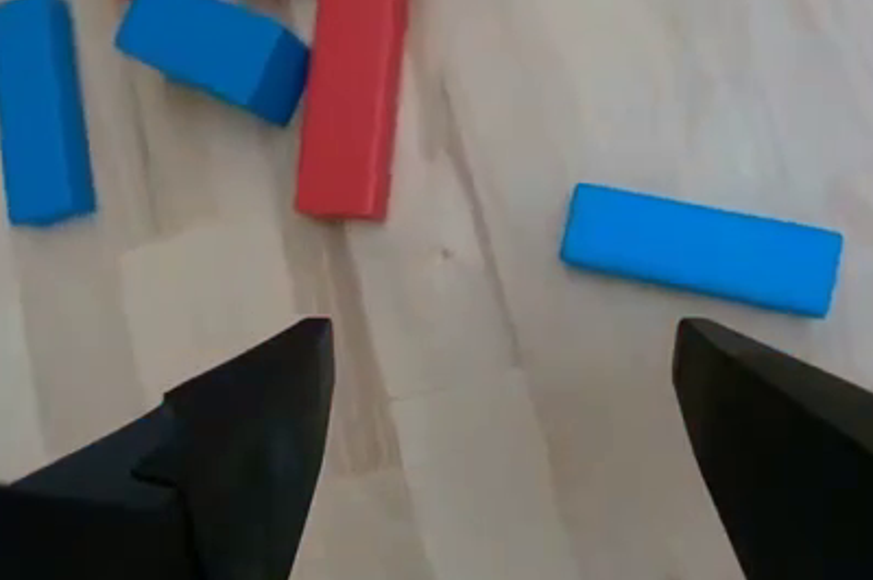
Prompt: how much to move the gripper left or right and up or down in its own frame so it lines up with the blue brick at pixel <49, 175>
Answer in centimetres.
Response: left 15.9 centimetres; down 2.0 centimetres

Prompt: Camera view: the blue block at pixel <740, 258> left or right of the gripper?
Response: right

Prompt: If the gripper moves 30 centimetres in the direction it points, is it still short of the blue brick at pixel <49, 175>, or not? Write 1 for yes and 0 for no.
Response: 0

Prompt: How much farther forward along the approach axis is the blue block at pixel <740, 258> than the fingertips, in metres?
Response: about 0.083 metres

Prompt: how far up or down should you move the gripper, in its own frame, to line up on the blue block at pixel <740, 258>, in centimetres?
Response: down 2.2 centimetres

